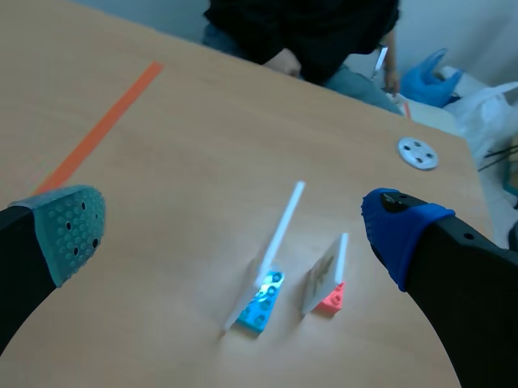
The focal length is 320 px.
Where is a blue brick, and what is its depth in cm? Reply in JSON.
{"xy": [263, 300], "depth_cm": 32.8}
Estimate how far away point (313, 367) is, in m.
0.314
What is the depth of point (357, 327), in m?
0.347
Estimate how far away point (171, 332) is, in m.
0.304
